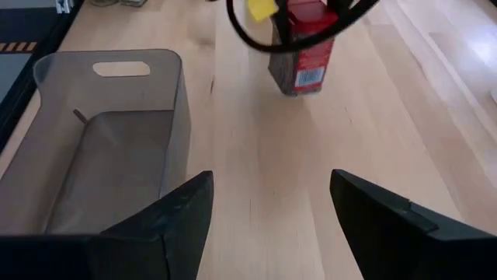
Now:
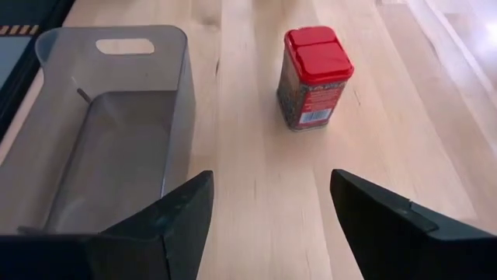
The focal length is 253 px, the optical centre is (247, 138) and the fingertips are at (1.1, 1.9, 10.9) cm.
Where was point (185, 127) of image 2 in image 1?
[181, 143]
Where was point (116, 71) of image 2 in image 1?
[112, 93]
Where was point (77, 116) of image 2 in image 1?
[73, 136]
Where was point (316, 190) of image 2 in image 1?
[308, 197]
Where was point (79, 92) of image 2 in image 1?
[75, 112]
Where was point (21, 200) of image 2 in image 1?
[19, 212]
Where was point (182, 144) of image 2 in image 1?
[178, 159]
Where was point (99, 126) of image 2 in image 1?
[96, 145]
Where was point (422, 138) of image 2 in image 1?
[413, 153]
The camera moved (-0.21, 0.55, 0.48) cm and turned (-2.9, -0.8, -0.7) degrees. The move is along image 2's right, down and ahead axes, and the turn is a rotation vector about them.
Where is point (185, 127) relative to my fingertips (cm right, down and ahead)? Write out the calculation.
Match in image 1: (181, 143)
Lens distortion: small
With the camera's turn undone = (181, 143) rotated by (2.9, 0.8, 0.7) degrees = (185, 129)
Disparity in y = 129 - 127 = 2 px, too small to triangulate
Estimated depth ≈ 23.0 cm
Right of the camera = (x - centre x) × depth / focal length = (185 - 247) × 23.0 / 253 = -5.6 cm
Down from the camera = (y - centre y) × depth / focal length = (127 - 138) × 23.0 / 253 = -1.0 cm
Offset = (right, down, depth) - fingertips = (-5.6, -1.0, 23.0) - (1.1, 1.9, 10.9) = (-6.7, -2.9, 12.1) cm
Would the fingertips close on that exact spot? no
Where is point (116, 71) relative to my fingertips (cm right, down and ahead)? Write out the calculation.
Match in image 1: (112, 93)
Lens distortion: small
With the camera's turn undone = (112, 93) rotated by (2.9, 0.8, 0.7) degrees = (116, 78)
Disparity in y = 78 - 71 = 7 px, too small to triangulate
Estimated depth ≈ 27.5 cm
Right of the camera ≈ -14.4 cm
Down from the camera ≈ -7.3 cm
Offset = (right, down, depth) - fingertips = (-14.4, -7.3, 27.5) - (1.1, 1.9, 10.9) = (-15.5, -9.2, 16.6) cm
Would the fingertips close on that exact spot? no
